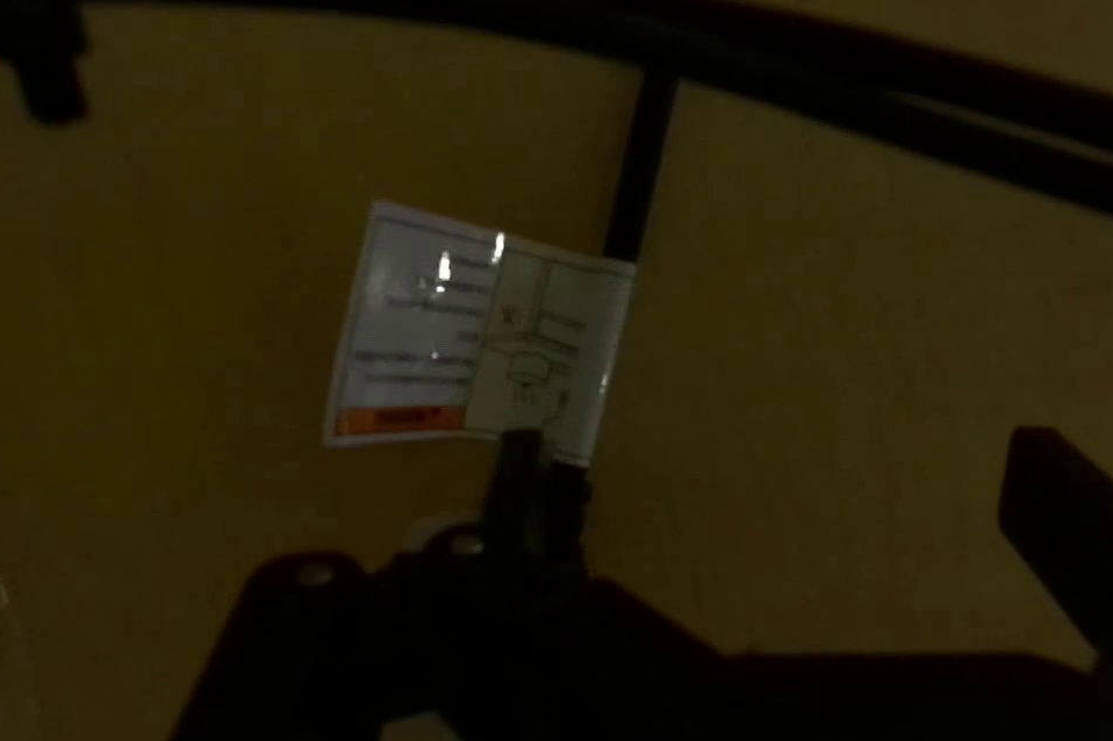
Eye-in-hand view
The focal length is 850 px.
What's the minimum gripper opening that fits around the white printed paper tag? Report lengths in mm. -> 58
